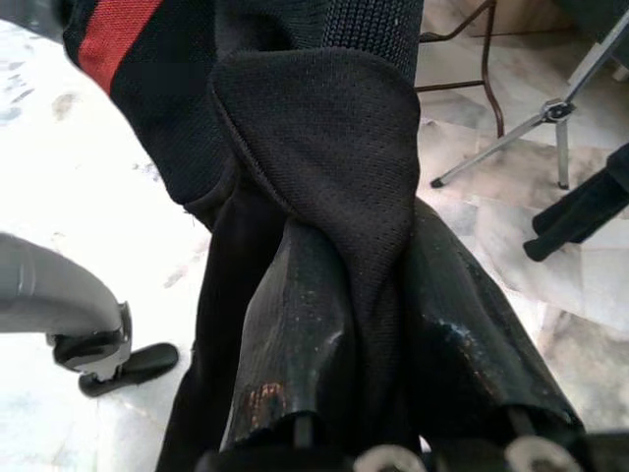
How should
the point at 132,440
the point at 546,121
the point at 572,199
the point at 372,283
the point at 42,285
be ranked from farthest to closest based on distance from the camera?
1. the point at 546,121
2. the point at 572,199
3. the point at 132,440
4. the point at 42,285
5. the point at 372,283

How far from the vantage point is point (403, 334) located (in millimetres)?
61

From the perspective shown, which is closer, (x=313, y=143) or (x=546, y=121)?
(x=313, y=143)

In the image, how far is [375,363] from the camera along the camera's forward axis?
0.061 m

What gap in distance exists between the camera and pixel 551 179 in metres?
1.193

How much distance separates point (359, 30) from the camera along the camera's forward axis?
0.239ft

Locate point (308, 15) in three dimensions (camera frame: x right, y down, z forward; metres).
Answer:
(-0.002, -0.043, 0.079)

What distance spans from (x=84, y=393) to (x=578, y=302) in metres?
1.130

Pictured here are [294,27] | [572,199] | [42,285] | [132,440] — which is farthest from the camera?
[572,199]

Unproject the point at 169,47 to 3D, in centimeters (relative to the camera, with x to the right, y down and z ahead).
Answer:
(-4.6, -5.7, 12.2)

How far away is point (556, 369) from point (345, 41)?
1028 millimetres

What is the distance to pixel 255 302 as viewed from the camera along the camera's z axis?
0.061 meters

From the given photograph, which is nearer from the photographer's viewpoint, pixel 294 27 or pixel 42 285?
pixel 294 27

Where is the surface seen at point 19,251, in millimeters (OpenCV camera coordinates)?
(-274, 18, 359)

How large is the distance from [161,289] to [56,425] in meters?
0.314

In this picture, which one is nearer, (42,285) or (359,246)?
(359,246)

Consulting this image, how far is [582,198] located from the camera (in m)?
0.847

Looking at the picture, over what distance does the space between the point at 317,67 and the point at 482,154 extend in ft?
3.565

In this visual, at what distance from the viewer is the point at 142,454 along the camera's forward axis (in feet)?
2.390

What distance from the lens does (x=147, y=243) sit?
3.109 ft

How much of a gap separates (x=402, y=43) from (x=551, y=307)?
1069 millimetres

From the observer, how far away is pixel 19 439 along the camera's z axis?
735 millimetres
